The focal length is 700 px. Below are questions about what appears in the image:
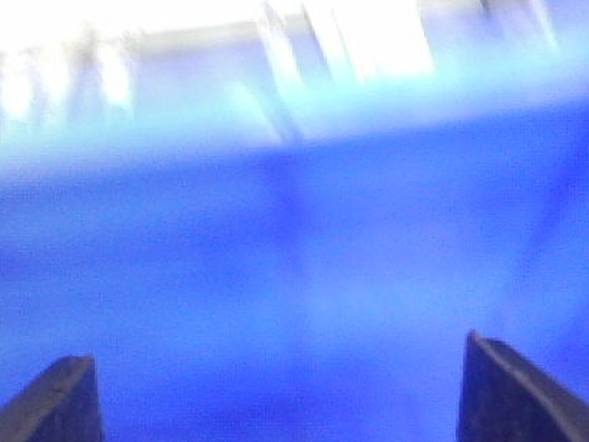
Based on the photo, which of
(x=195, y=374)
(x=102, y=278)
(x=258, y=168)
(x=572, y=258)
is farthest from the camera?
(x=195, y=374)

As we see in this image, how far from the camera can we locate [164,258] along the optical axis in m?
0.161

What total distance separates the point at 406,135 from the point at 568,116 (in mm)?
33

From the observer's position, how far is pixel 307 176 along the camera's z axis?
146 mm

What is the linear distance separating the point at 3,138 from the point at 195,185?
0.155ft

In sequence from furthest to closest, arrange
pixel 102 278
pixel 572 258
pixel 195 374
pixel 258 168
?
pixel 195 374 → pixel 572 258 → pixel 102 278 → pixel 258 168

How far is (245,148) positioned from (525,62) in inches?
2.60

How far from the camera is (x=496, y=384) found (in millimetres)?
102

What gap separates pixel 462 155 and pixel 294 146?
3.5 cm

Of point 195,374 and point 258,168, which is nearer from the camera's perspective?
point 258,168

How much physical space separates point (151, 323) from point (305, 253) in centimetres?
4.9

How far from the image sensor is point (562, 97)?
0.148 m

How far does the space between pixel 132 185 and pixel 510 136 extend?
3.09 inches

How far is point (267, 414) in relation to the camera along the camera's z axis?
248mm

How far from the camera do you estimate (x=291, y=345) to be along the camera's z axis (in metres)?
0.213

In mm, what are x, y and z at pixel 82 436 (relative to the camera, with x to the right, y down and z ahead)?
(-32, 33, 106)

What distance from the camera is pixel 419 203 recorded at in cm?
15.9

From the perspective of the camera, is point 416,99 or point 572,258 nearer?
point 416,99

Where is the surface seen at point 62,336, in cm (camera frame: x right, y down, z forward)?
(-6.2, 3.1, 18.7)

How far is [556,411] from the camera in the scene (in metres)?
0.090

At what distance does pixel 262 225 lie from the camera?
0.156 metres

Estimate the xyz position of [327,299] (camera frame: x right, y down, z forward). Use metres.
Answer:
(0.009, 0.022, 0.193)

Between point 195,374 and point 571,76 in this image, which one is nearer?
point 571,76
